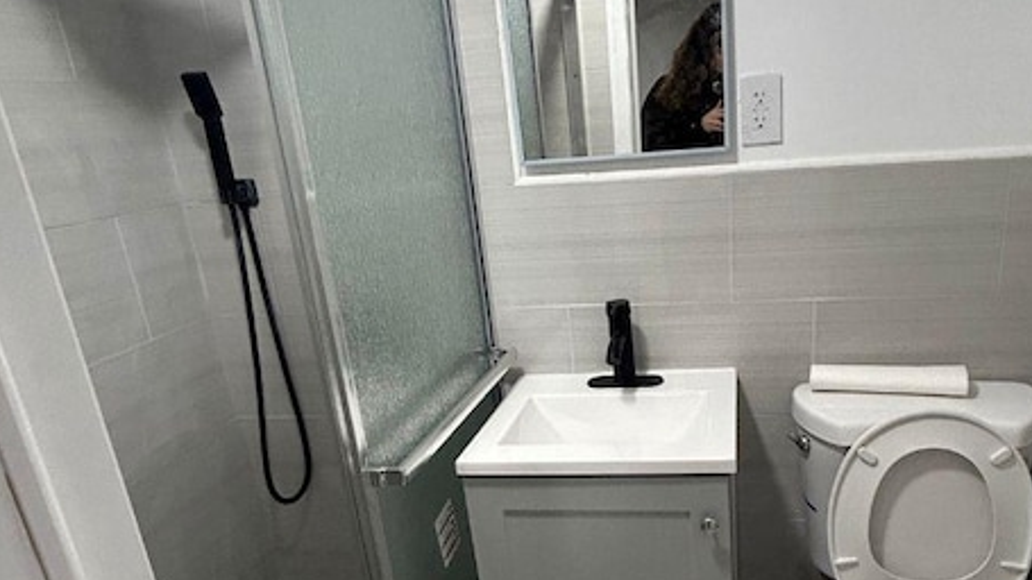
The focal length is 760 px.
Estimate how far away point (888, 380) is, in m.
1.554
